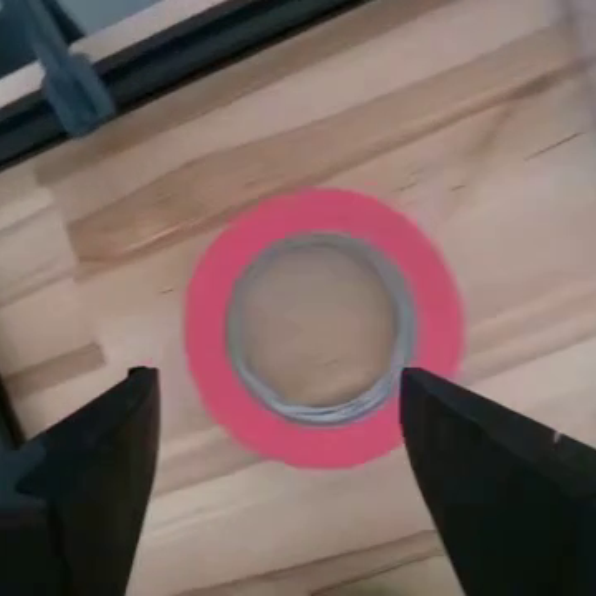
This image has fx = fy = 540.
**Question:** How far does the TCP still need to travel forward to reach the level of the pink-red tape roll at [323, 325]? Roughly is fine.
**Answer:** 137 mm from the fingertips.

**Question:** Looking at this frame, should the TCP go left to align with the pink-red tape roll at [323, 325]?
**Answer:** no

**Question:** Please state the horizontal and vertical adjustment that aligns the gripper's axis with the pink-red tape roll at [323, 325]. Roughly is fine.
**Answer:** You'd move 30 mm right and 40 mm down.

